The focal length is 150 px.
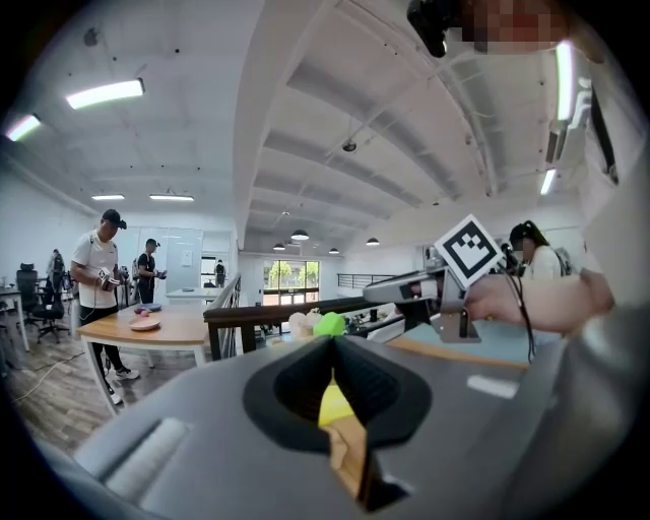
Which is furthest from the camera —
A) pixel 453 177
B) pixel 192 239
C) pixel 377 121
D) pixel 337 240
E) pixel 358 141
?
pixel 337 240

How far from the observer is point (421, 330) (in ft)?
3.14

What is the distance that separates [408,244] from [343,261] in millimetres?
3117

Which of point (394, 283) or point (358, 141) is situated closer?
point (394, 283)

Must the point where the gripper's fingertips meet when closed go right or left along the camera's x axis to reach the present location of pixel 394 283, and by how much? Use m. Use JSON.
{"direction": "right", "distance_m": 0.082}

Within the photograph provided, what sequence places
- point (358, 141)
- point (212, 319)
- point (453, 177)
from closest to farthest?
point (212, 319), point (358, 141), point (453, 177)

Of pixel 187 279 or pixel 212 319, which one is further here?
pixel 187 279

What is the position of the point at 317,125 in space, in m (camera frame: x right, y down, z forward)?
(-0.229, -2.474, 2.296)

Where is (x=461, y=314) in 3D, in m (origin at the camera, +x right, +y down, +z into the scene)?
(0.178, 0.075, 0.163)

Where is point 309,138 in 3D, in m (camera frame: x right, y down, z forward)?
(-0.418, -2.459, 2.637)

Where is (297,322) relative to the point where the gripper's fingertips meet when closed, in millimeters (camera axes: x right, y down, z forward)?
(-111, 148, 347)

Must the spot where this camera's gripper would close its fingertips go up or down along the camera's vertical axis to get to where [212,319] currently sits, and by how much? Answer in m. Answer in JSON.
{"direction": "down", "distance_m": 0.194}

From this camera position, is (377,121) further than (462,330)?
Yes

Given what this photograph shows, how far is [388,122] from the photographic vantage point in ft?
6.70

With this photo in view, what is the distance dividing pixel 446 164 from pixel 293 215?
5.23 metres

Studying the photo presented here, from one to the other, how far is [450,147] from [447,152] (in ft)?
0.57

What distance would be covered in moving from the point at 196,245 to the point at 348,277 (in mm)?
6027

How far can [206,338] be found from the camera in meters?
0.74

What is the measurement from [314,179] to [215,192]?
3170 mm

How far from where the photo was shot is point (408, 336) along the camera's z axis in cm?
88.6

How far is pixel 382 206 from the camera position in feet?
19.15

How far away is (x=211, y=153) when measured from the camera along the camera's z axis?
253.0 cm

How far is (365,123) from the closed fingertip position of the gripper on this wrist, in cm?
251.6

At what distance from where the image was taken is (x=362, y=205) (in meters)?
5.58

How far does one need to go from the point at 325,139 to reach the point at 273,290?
582.3 centimetres

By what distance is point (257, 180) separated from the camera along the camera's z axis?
375.2cm

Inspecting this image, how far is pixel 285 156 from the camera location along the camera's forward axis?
309.2 centimetres
